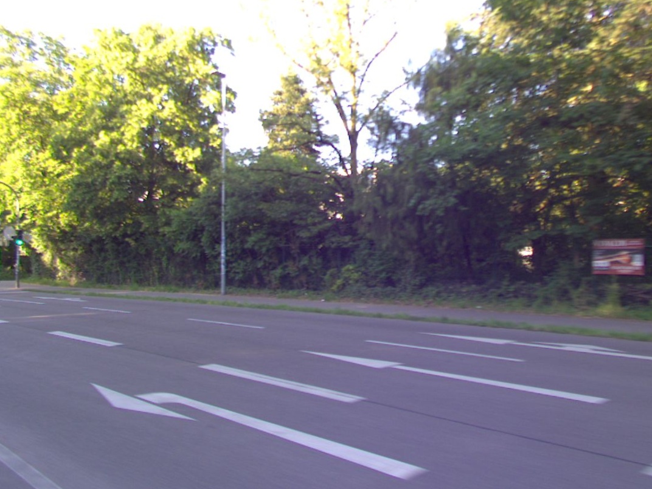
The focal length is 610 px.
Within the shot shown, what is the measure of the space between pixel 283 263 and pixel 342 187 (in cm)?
432

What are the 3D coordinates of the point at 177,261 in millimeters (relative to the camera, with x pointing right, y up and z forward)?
(-6817, -777, 28540)

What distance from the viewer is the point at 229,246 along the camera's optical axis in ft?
82.0

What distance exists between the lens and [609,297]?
14533 millimetres

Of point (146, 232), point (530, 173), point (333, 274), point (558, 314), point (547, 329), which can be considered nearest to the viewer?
point (547, 329)

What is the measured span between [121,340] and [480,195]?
10.3m

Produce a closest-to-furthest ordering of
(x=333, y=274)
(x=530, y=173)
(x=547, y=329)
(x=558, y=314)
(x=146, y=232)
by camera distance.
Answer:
(x=547, y=329)
(x=558, y=314)
(x=530, y=173)
(x=333, y=274)
(x=146, y=232)

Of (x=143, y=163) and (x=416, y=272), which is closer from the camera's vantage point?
(x=416, y=272)

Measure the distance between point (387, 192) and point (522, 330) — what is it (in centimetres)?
761

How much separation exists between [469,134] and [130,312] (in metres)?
10.0

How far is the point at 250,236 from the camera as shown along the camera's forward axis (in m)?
23.0

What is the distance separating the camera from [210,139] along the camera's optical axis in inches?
1214

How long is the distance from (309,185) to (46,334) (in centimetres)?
1341

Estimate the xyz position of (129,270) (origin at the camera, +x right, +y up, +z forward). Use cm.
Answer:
(-988, -128, 3134)

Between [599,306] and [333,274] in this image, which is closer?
[599,306]

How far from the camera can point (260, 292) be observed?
23.5m

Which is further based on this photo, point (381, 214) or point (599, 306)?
point (381, 214)

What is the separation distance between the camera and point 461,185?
17.6 meters

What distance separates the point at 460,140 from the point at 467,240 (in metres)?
3.37

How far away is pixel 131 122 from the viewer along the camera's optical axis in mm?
30034

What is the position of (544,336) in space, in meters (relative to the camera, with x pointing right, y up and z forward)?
(3.74, -1.53, 10.19)

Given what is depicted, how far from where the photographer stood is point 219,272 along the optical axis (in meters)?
25.8

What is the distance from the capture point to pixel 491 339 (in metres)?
10.00
